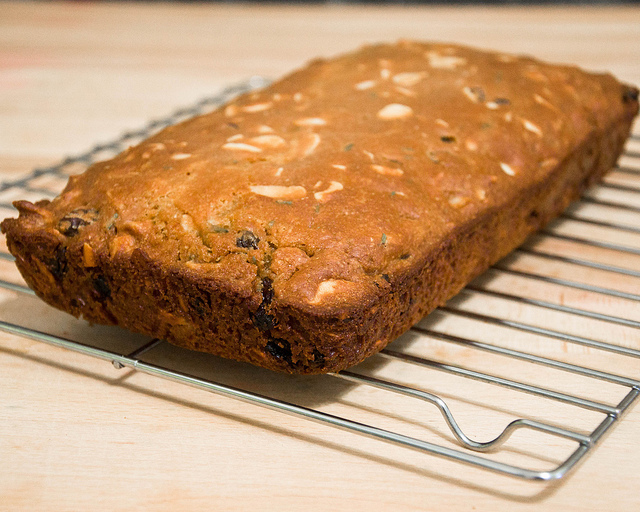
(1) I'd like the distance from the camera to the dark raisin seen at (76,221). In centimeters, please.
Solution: It's about 40.2 centimeters away.
